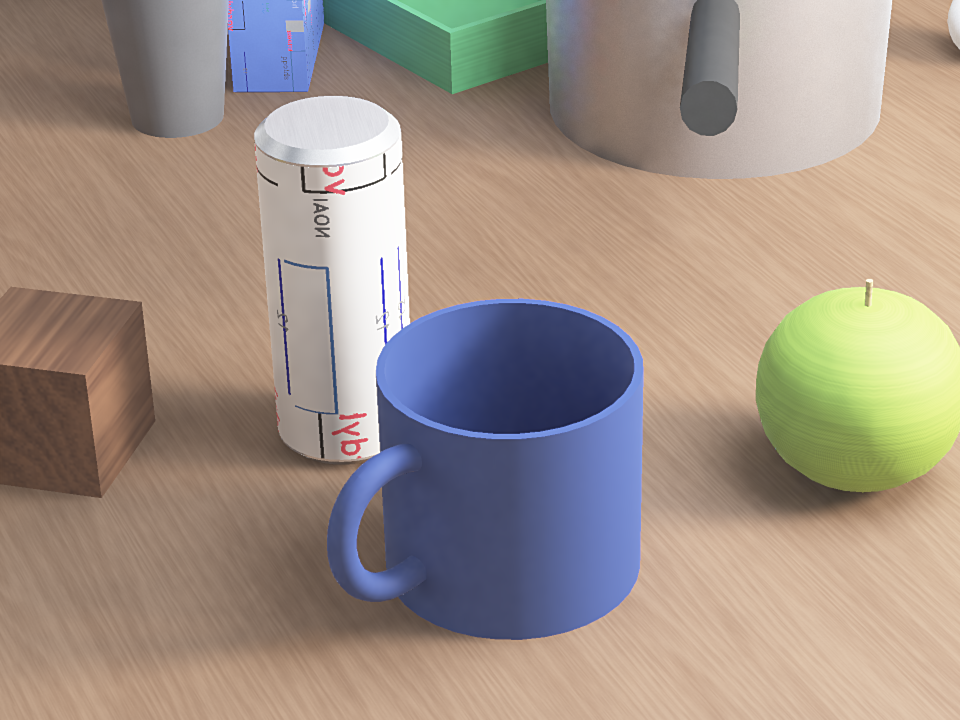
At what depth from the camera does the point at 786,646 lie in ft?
2.54

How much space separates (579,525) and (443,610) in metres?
0.06

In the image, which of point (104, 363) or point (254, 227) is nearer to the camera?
point (104, 363)

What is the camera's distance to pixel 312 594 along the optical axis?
2.646 ft

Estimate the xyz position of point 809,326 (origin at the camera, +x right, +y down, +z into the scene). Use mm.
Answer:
(119, -12, 826)

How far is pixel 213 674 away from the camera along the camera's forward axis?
2.525 ft

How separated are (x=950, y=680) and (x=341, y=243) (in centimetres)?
26.2

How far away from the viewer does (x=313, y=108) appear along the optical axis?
2.740ft

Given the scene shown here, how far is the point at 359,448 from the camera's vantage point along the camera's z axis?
0.87 m

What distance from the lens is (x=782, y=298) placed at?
38.45 inches

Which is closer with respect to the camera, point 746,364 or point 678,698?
point 678,698

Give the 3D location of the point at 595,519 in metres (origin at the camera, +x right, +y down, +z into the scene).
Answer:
(0.039, 0.054, 0.767)

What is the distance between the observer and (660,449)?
880 millimetres

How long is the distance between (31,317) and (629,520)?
0.812 ft

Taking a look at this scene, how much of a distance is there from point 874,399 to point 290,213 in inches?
8.59

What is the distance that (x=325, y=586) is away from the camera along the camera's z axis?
2.658ft

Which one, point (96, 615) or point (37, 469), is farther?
point (37, 469)

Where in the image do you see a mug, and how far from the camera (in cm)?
[502, 496], 75.1 cm
